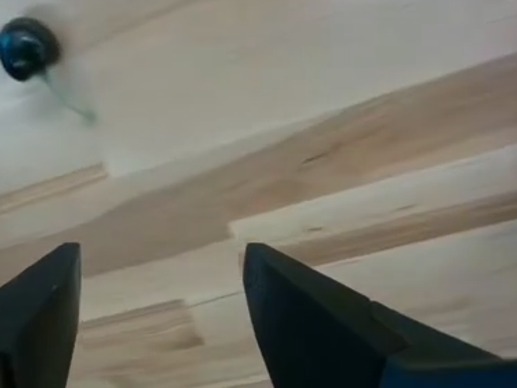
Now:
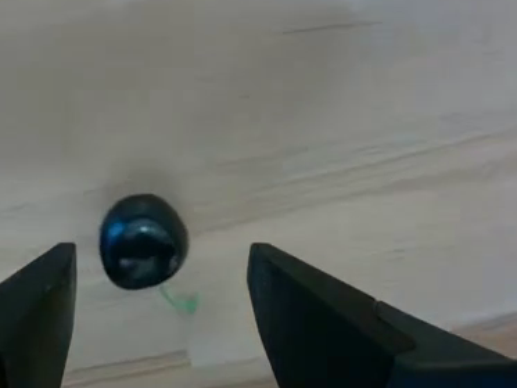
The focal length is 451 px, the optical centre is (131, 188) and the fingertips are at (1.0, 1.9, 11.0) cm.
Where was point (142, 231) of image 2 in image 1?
[24, 39]
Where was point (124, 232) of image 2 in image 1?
[12, 40]
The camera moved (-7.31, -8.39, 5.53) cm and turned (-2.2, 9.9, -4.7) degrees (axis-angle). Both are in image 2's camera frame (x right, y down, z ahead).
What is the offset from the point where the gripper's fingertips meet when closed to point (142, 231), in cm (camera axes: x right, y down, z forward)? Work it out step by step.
In image 1: (24, 39)
Lens distortion: small
Without the rotation = (24, 39) rotated by (2.2, -9.9, 4.7) degrees = (-50, -2)
Shift in y = -2 - 231 = -233 px
Pixels from centre = -2 - 188 = -190 px
Depth = (focal length * move down - pixels from centre * move ahead) / shift = (451 * (-8.39) - (-190) * 5.53) / (-233) = (-3783.89 - (-1050.7)) / (-233) = -2733.19 / (-233) = 11.7 cm
Right of the camera = (x - centre x) * depth / focal length = (142 - 131) * 11.7 / 451 = 0.3 cm
Down from the camera = (y - centre y) * depth / focal length = (231 - 188) * 11.7 / 451 = 1.1 cm
Offset = (right, down, depth) - fingertips = (0.3, 1.1, 11.7) - (1.0, 1.9, 11.0) = (-0.7, -0.8, 0.7) cm
Between the fingers? maybe
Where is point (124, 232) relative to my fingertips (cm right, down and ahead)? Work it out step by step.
In image 1: (12, 40)
Lens distortion: small
Without the rotation = (12, 40) rotated by (2.2, -9.9, 4.7) degrees = (-64, -3)
Shift in y = -3 - 232 = -235 px
Pixels from centre = -3 - 188 = -191 px
Depth = (focal length * move down - pixels from centre * move ahead) / shift = (451 * (-8.39) - (-191) * 5.53) / (-235) = (-3783.89 - (-1056.23)) / (-235) = -2727.66 / (-235) = 11.6 cm
Right of the camera = (x - centre x) * depth / focal length = (124 - 131) * 11.6 / 451 = -0.2 cm
Down from the camera = (y - centre y) * depth / focal length = (232 - 188) * 11.6 / 451 = 1.1 cm
Offset = (right, down, depth) - fingertips = (-0.2, 1.1, 11.6) - (1.0, 1.9, 11.0) = (-1.2, -0.8, 0.6) cm
Between the fingers? maybe
